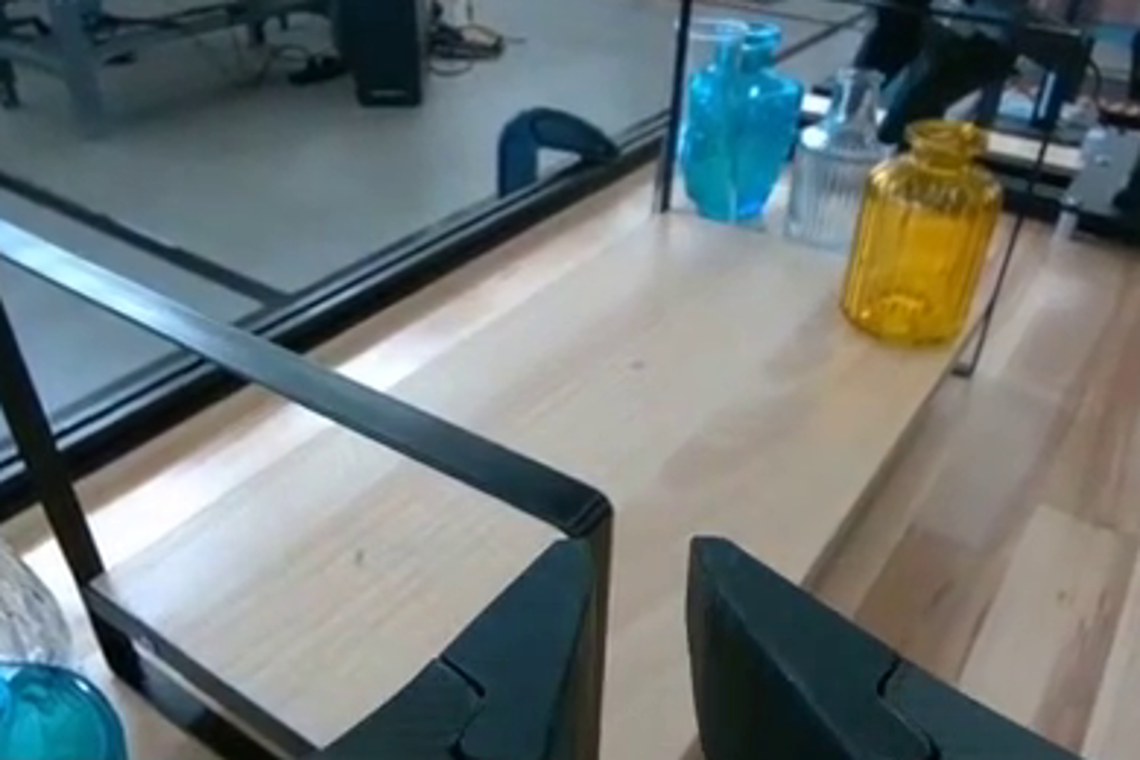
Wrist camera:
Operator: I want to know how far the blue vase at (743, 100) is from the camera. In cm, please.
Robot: Around 63.1 centimeters.
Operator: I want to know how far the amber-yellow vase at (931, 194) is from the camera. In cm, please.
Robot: Around 43.1 centimeters.
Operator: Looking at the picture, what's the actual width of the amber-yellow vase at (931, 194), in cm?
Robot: I'd put it at 6.1 centimeters.
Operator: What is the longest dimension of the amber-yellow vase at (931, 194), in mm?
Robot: It's about 103 millimeters long.
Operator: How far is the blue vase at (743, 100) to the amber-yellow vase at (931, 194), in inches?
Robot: roughly 9.2 inches
